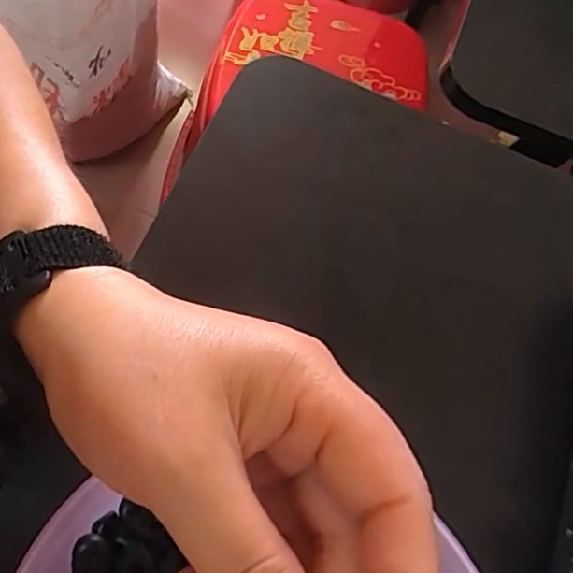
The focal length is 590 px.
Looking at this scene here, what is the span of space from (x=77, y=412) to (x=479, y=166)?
278 mm

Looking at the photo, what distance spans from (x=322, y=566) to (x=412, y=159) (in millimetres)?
241

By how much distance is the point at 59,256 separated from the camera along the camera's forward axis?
0.632 feet

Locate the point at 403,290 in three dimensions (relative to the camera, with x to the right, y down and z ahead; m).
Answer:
(0.061, -0.001, 0.362)

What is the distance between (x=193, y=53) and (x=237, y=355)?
1.276m

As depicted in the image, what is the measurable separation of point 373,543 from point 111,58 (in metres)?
0.617

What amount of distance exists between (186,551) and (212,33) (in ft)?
4.221

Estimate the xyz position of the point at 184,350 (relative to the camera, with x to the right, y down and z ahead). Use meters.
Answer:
(-0.030, 0.018, 0.172)

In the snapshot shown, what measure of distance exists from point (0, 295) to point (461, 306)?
0.261 m

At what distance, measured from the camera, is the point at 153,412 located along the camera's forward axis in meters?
0.161

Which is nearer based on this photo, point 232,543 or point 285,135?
point 232,543

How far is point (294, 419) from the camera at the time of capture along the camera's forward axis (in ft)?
0.577

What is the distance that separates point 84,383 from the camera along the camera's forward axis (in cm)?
16.7

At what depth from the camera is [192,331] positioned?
0.178 meters

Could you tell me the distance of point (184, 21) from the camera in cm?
126.4

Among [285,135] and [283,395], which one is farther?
[285,135]

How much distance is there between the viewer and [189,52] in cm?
130.3

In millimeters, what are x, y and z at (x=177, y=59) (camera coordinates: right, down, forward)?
(-254, -531, 1309)

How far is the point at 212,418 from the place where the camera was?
0.166 m

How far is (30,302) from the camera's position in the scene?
0.187 m
